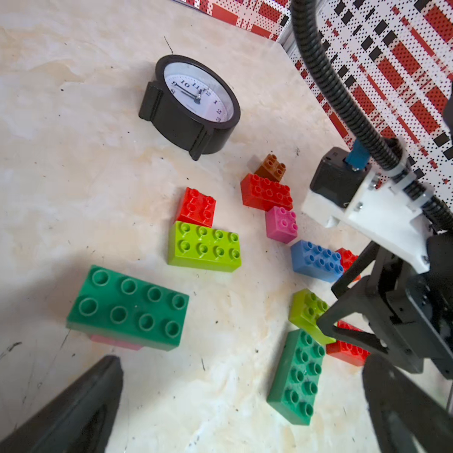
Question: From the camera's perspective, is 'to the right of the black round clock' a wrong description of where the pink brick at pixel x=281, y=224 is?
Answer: no

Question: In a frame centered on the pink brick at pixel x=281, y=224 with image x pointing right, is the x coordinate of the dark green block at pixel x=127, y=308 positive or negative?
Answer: negative

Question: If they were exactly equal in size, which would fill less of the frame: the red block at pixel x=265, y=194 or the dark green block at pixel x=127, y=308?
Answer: the red block

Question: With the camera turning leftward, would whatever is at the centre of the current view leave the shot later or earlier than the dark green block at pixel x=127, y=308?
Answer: earlier

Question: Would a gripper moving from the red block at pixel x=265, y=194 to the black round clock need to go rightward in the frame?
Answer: no

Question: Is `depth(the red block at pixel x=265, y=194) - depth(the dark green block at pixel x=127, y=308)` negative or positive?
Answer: positive

